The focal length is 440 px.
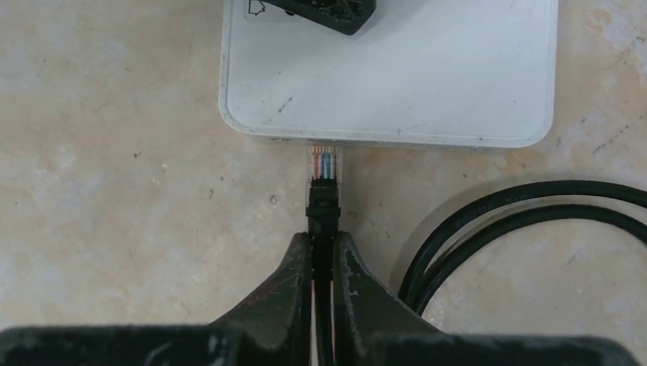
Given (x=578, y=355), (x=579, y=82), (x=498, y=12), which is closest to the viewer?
(x=578, y=355)

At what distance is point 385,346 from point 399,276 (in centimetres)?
12.5

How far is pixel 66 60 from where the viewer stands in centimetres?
16.1

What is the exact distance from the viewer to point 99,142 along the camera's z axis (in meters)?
0.161

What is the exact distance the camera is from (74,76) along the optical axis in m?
0.161

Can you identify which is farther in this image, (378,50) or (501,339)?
(378,50)

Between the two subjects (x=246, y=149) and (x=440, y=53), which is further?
(x=246, y=149)

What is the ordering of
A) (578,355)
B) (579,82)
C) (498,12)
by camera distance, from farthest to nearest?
(579,82) > (498,12) > (578,355)

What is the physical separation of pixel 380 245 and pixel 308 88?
6.1 centimetres

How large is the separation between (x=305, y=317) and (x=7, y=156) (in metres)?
0.145

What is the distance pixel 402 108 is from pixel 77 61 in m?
0.120

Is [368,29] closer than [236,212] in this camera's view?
Yes

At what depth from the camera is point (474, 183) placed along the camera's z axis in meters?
0.154

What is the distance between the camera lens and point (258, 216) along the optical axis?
15.8 centimetres

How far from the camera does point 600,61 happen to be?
0.494ft

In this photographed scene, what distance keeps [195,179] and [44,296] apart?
0.071m

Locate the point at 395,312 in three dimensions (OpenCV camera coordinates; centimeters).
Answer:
(1.4, 2.4, 8.2)

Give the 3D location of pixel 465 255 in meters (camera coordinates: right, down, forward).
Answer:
(0.050, 0.026, 0.152)

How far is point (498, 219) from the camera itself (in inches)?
6.04

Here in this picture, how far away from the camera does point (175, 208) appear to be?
16.0 cm

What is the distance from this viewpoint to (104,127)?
0.161 metres

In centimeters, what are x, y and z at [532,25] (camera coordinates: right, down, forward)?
(6.4, -4.8, 13.0)

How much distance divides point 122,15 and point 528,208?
163 millimetres
